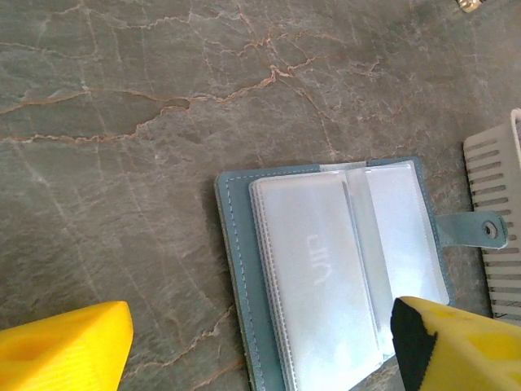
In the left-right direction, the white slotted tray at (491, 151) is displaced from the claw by 18 cm to the right.
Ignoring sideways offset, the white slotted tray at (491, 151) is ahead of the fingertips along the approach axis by 18 cm.
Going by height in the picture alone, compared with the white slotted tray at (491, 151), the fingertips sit lower.
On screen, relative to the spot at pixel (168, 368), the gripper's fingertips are higher.
